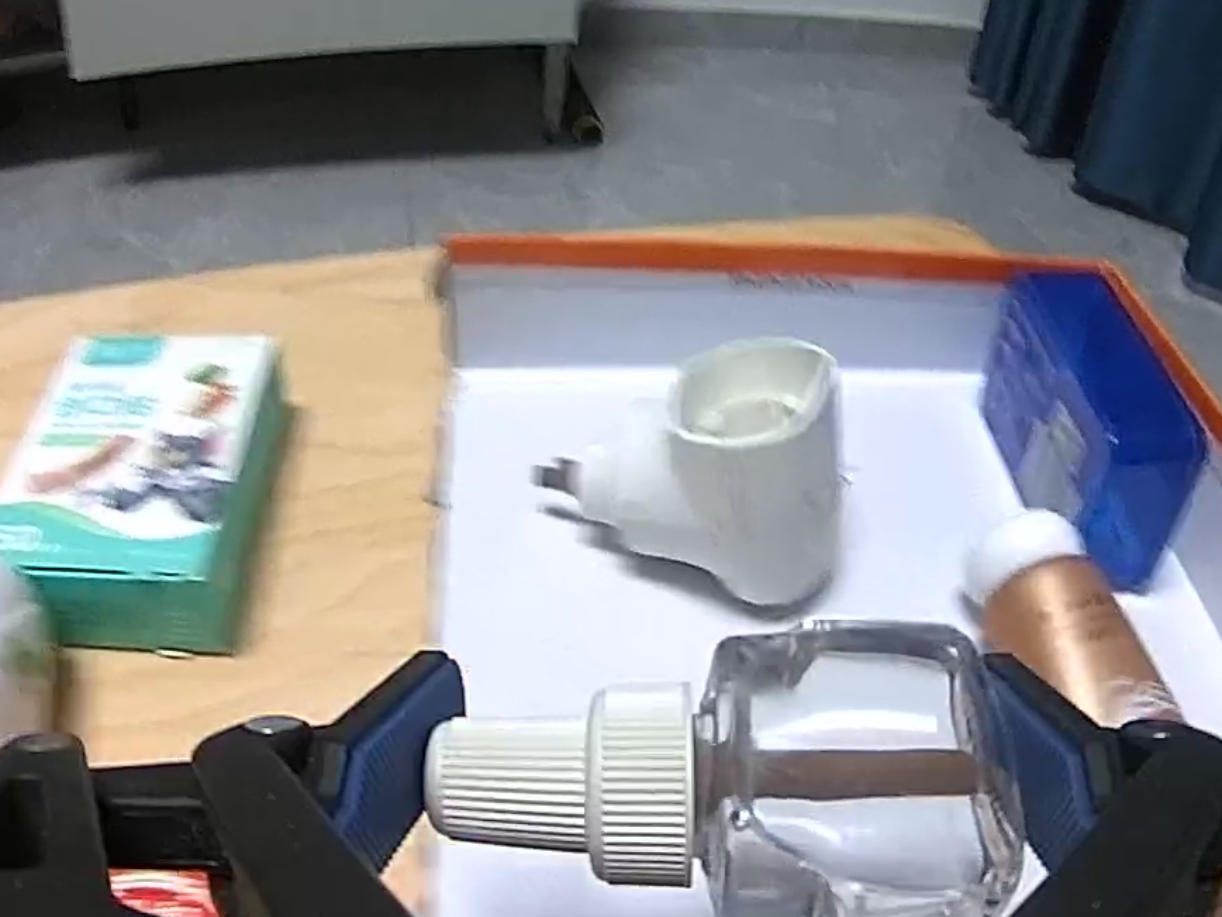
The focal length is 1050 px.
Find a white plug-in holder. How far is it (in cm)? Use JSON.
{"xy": [746, 476], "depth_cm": 23.7}
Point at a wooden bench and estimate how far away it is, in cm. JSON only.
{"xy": [352, 371], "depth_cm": 33.1}
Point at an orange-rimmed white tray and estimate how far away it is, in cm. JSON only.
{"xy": [903, 438], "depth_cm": 32.8}
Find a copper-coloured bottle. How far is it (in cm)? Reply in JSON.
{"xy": [1066, 620], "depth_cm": 24.1}
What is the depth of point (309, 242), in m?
1.08
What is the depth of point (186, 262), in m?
1.03
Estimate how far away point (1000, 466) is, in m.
0.32
